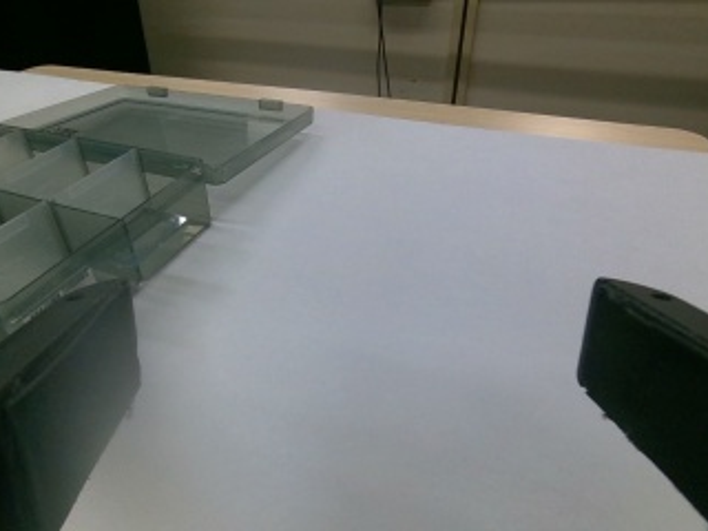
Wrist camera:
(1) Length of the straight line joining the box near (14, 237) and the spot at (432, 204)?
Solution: 8.7 in
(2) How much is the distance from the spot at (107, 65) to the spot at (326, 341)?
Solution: 50.1 in
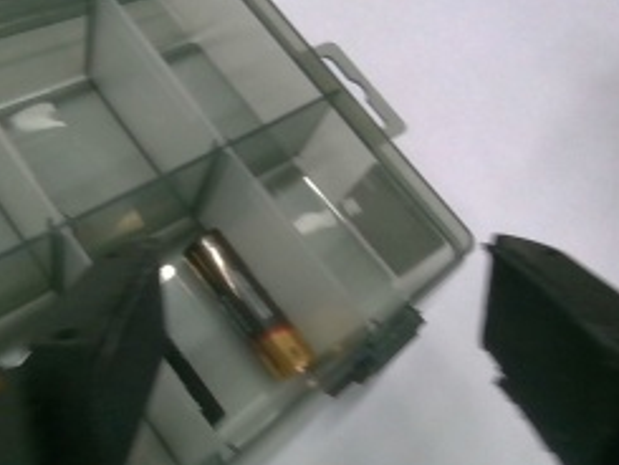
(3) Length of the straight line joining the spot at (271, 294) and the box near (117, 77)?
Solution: 3.3 in
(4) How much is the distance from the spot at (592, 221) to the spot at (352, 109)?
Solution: 5.9 in
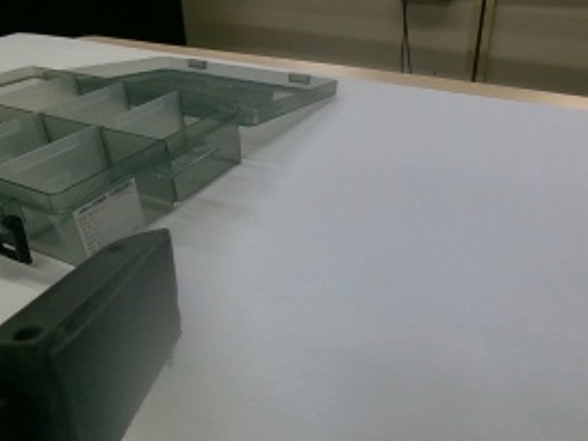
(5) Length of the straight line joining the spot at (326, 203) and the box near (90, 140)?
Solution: 5.2 in
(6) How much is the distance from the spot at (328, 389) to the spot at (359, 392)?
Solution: 0.4 in
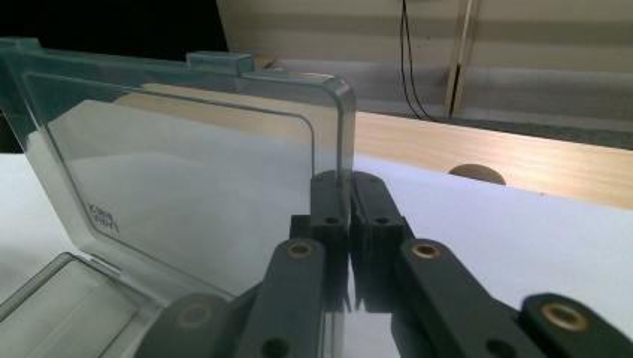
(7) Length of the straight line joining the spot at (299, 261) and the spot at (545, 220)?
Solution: 9.5 in
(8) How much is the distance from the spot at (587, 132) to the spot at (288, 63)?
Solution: 52.6 in
